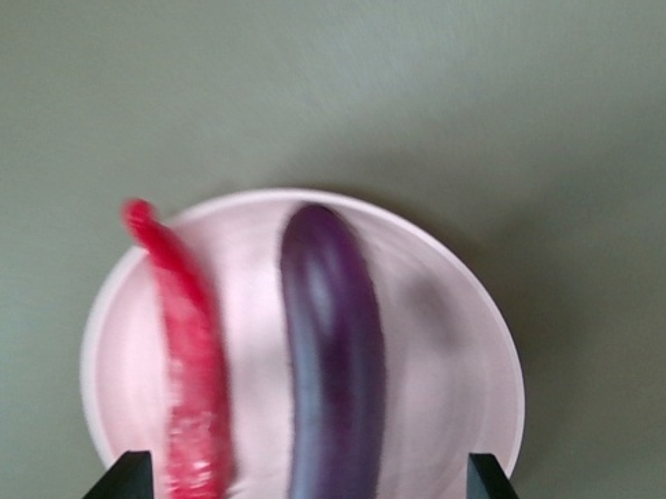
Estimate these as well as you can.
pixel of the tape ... not in the image
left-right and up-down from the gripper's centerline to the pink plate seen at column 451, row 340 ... right by 6 cm; up by 2 cm
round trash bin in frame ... false
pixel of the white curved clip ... not in frame
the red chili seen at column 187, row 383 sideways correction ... left by 6 cm
